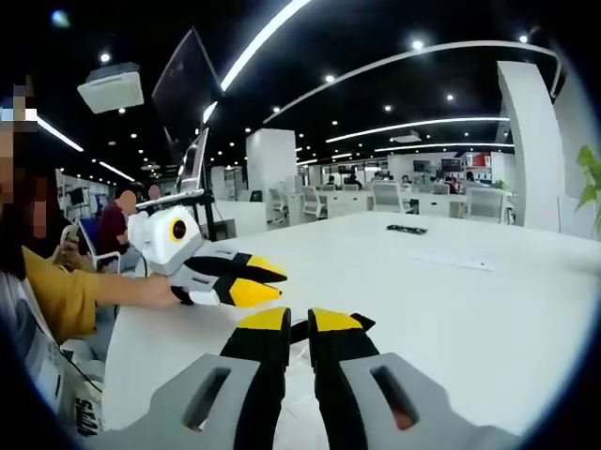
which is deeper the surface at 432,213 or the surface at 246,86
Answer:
surface at 246,86
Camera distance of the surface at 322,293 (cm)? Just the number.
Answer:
29.2
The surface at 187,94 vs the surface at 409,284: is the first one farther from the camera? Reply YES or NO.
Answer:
YES.
